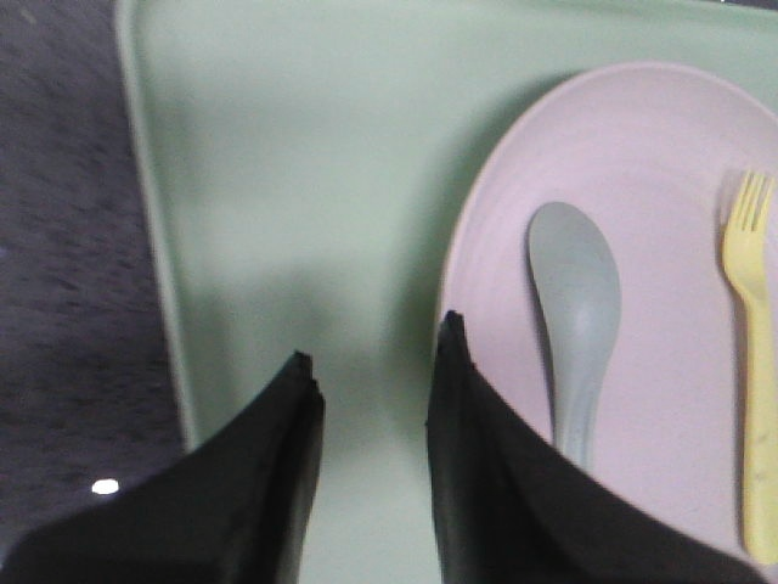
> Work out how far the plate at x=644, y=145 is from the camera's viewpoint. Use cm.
Roughly 25.4 cm from the viewpoint.
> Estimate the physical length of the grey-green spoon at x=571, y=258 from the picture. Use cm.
Maybe 8.2 cm.
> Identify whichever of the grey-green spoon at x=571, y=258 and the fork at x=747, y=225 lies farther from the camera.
The fork is farther.
